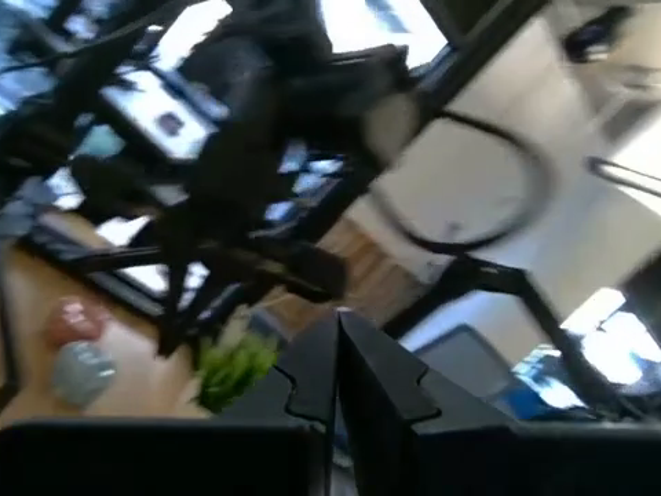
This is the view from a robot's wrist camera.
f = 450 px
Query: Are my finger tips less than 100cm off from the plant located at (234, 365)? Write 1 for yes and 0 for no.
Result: 1
